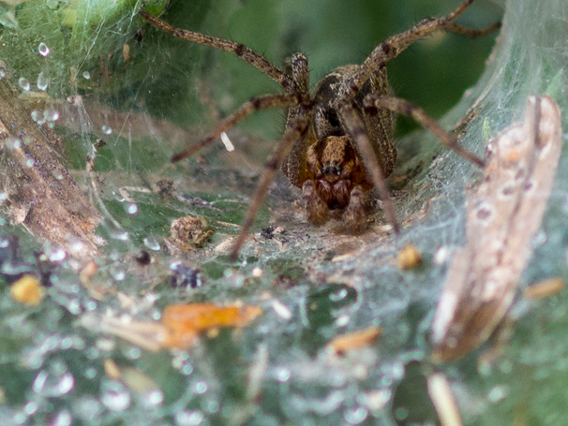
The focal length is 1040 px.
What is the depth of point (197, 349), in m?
0.054
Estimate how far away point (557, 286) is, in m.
0.051
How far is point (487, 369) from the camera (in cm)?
5.0
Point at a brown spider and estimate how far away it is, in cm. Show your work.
Pixel: (333, 124)
Edge pixels: (171, 160), (500, 23)
Apparent span = √((500 - 171)² + (160 - 23)²) = 356 px
Physical span ≈ 2.8 cm
Distance from the camera = focal length × physical span / apparent span = 1040 × 2.8 / 356 = 8.2 cm
